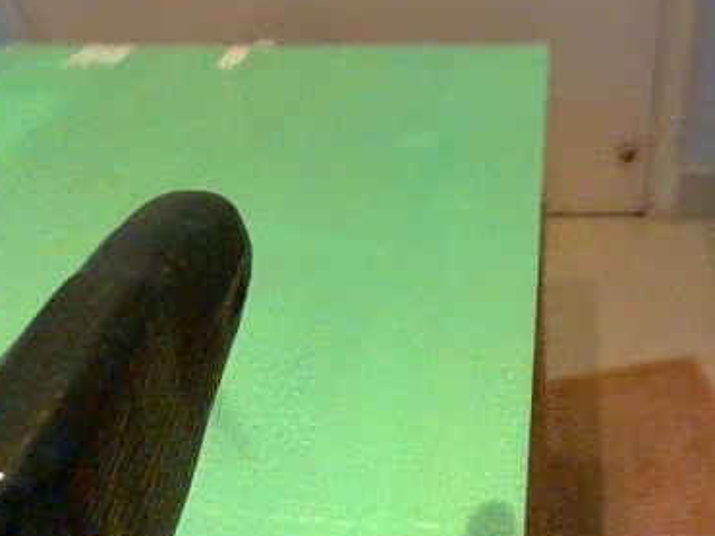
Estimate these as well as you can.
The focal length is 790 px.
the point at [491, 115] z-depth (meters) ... 0.49
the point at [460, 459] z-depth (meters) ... 0.31
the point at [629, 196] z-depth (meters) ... 1.12
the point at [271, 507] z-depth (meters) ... 0.31
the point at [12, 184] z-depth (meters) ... 0.50
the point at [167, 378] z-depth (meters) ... 0.08
